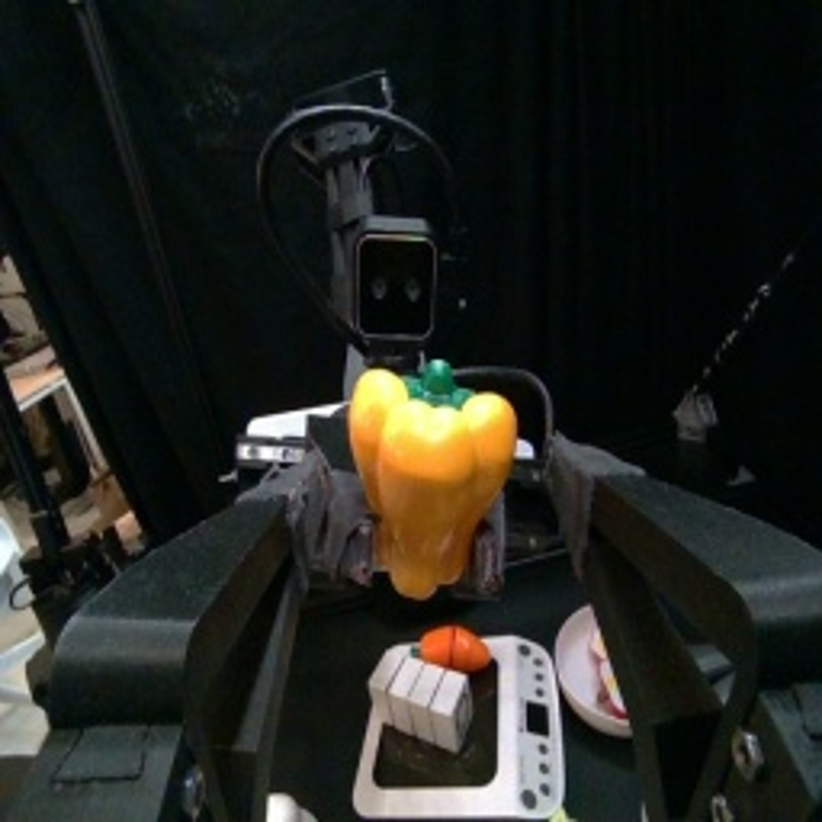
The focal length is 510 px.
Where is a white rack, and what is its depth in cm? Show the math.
Location: (457, 736)
Edge pixels: (374, 672), (471, 721)
Size in pixels = sqrt((471 - 374)^2 + (721 - 672)^2) = 109 px
Real size ≈ 10.0 cm
Depth = focal length * real size / size in pixels = 510 * 10.0 / 109 = 46.8 cm
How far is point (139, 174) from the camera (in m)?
0.698
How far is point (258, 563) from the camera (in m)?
0.098
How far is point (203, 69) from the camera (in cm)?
67.6
